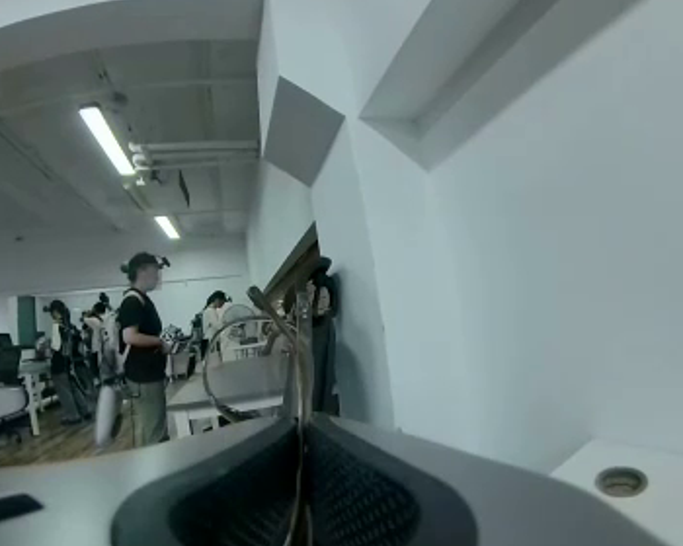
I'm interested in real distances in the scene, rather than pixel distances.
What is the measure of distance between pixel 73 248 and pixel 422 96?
5281 millimetres

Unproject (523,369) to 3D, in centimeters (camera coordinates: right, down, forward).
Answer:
(34.6, 18.0, 50.1)

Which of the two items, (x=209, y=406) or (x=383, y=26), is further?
(x=209, y=406)

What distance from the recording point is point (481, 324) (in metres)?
0.60

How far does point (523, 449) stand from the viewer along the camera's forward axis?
0.49 m

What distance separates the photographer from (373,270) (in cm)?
63.2

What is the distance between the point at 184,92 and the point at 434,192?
274.4cm

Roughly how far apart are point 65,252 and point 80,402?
242.3 centimetres

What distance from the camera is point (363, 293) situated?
68.9 centimetres

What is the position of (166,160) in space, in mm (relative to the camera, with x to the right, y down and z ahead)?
(-1856, -1222, 2719)

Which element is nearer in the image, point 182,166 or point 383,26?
point 383,26

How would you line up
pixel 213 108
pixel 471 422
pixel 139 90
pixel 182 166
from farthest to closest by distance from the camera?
pixel 182 166
pixel 213 108
pixel 139 90
pixel 471 422

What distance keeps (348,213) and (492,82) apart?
0.43 metres

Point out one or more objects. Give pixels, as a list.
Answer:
- glasses (254, 340)

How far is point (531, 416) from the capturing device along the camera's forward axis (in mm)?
480

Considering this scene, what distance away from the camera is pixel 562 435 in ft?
1.36

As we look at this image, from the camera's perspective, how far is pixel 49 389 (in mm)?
3035

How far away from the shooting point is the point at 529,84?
0.40 metres
